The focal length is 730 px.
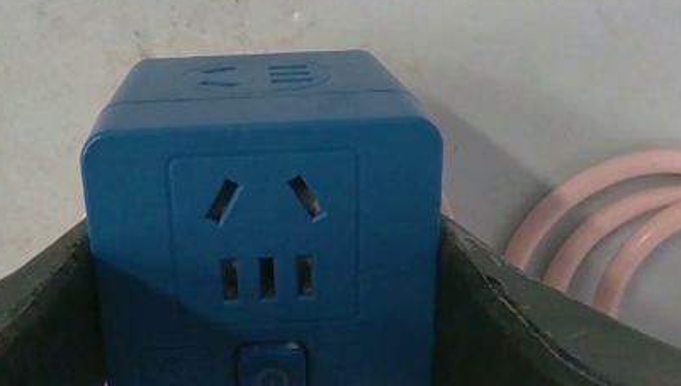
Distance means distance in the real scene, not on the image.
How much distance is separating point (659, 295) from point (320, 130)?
170 mm

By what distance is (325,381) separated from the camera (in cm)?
13.1

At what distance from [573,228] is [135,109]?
151mm

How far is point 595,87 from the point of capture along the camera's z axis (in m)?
0.21

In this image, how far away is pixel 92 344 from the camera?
0.12 meters

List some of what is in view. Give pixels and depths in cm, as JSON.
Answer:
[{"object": "blue cube adapter", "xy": [258, 124], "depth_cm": 11.3}]

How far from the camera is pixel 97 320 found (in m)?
0.12

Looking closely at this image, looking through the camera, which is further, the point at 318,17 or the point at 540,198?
the point at 540,198

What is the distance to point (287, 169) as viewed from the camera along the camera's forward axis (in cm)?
11.6

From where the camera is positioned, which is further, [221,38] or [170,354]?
[221,38]

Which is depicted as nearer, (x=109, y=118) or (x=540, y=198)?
(x=109, y=118)

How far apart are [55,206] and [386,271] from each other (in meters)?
0.12

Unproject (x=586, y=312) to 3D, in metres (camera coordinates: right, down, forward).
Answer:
(0.031, 0.015, 0.098)

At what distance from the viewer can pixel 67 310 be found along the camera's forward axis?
0.11 meters

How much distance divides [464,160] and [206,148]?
0.12 meters

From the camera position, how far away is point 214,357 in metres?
0.13

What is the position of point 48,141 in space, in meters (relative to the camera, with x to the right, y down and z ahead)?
(-0.082, -0.014, 0.197)

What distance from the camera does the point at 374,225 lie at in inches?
4.78
